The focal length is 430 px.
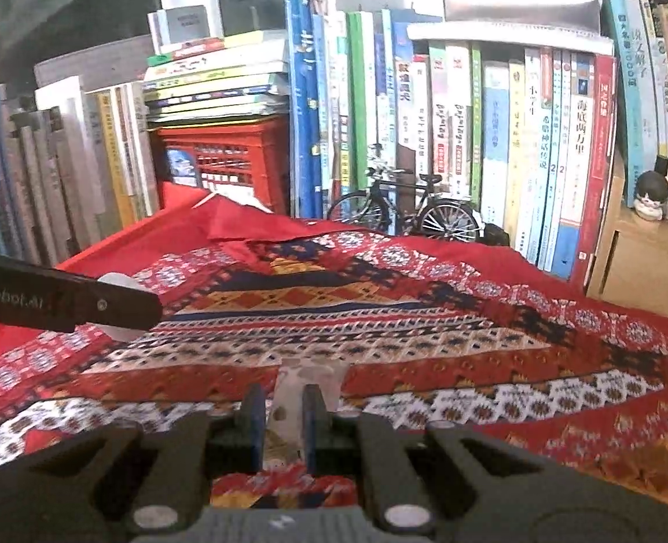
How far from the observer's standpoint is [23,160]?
0.398 meters

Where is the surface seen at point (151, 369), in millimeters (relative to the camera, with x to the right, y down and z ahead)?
(-147, 79, 322)

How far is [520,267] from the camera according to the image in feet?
1.369

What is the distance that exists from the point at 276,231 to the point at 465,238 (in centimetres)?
20.7

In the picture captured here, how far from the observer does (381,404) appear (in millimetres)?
287

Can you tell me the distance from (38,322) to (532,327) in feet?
1.178

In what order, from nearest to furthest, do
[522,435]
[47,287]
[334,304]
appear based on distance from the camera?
[47,287], [522,435], [334,304]

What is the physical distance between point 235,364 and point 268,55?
344 mm

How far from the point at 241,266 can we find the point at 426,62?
0.292 meters

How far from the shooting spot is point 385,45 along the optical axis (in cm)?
40.5

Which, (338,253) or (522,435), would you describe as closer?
(522,435)

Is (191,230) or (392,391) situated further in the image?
(191,230)

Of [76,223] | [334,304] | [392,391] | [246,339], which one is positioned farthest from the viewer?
[76,223]

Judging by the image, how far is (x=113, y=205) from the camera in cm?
55.3

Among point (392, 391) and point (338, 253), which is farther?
point (338, 253)

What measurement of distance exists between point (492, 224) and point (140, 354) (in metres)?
0.387

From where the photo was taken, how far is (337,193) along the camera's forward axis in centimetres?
50.5

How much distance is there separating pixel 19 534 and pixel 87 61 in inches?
31.47

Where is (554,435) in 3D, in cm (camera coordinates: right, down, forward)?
(15.4, 10.8, 25.1)

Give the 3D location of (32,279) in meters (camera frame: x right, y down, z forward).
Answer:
(-0.100, 0.002, 0.118)

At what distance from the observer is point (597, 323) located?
0.342 metres

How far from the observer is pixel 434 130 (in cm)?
43.9

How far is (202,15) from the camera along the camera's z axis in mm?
722
